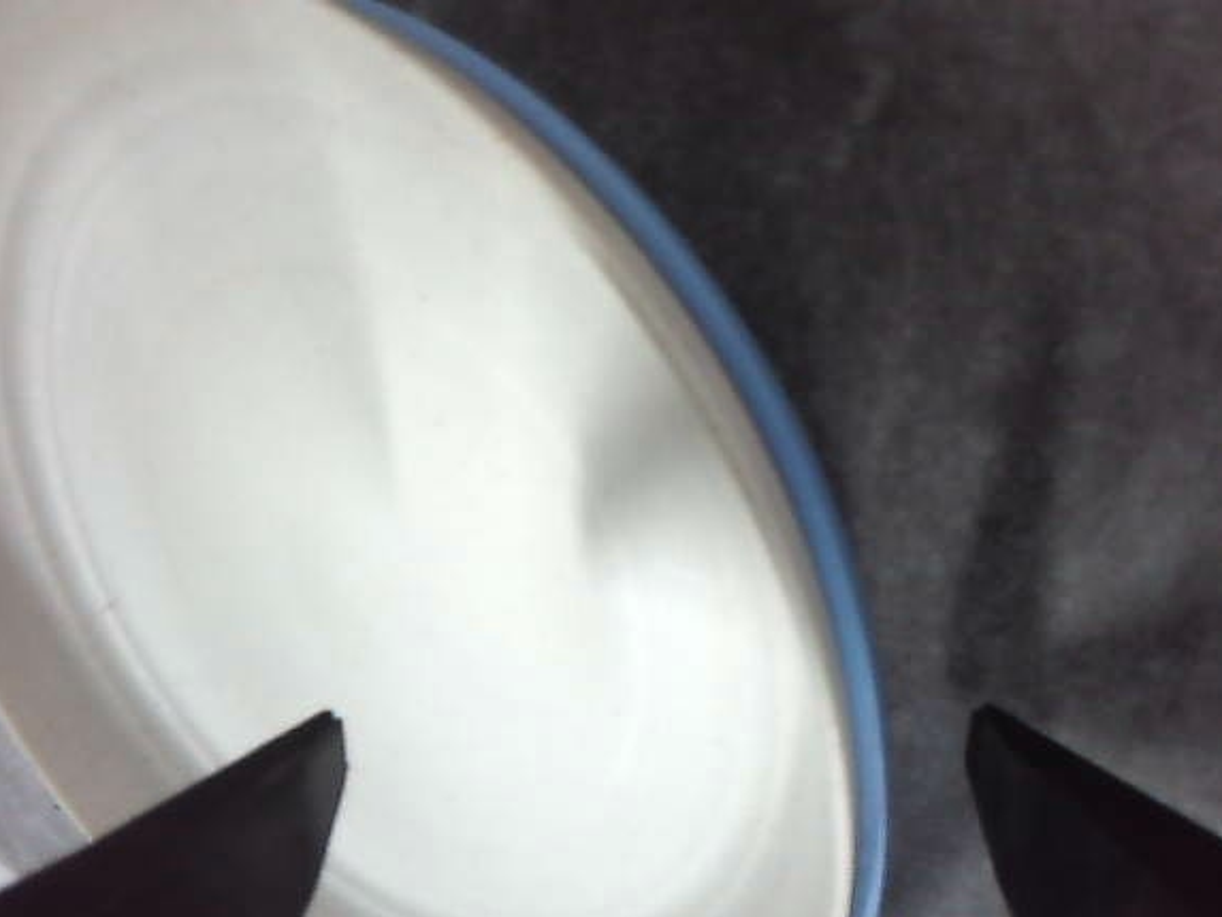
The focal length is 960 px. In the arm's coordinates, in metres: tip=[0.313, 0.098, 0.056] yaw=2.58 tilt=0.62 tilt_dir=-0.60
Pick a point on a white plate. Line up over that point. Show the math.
White plate: pixel (346, 421)
Spot straight below the gripper: (752, 667)
Error right in the picture: about -0.081 m
Error up in the picture: about 0.025 m
Picture right, in the arm's axes = (cos(yaw), sin(yaw)) = (cos(2.58), sin(2.58)) = (-0.846, 0.533)
Picture up, in the arm's axes = (-sin(yaw), cos(yaw)) = (-0.533, -0.846)
Move = error right * picture right + error up * picture up = -0.081 * (-0.846, 0.533) + 0.025 * (-0.533, -0.846) = (0.055, -0.064) m
New position = tip + move = (0.313, 0.098) + (0.055, -0.064) = (0.368, 0.034) m
Distance to move = sqrt(0.055^2 + (-0.064)^2) = 0.084 m
Already lined up (within 0.02 m)? 0.084 >= 0.02, so no
